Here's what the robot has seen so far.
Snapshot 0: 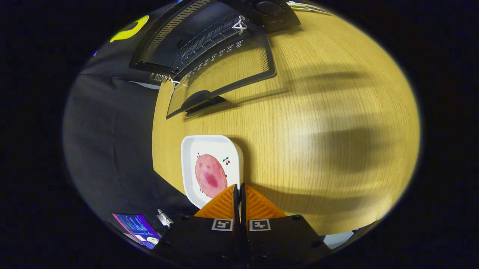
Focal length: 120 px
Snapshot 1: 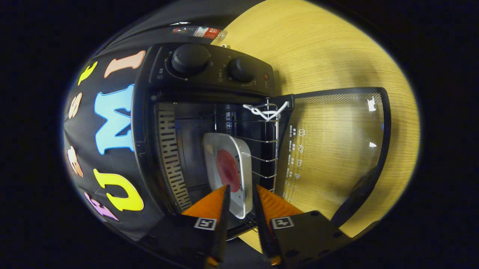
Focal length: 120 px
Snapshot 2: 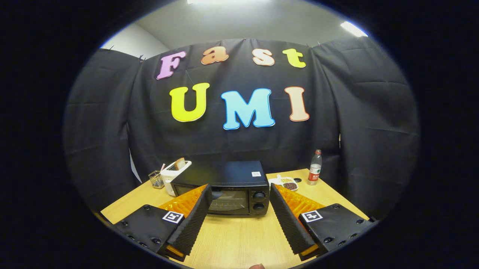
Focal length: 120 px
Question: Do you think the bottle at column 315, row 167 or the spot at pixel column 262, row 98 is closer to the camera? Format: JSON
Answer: {"estimate": "bottle at column 315, row 167"}

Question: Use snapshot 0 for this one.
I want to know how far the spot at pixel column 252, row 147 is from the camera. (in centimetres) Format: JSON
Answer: {"estimate_cm": 15.1}

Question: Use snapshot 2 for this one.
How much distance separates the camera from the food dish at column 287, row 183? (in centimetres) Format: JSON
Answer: {"estimate_cm": 56.0}

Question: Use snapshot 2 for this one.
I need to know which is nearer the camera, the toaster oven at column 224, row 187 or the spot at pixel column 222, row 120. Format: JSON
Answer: {"estimate": "toaster oven at column 224, row 187"}

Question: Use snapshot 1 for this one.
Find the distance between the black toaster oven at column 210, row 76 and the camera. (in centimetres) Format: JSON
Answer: {"estimate_cm": 10.3}

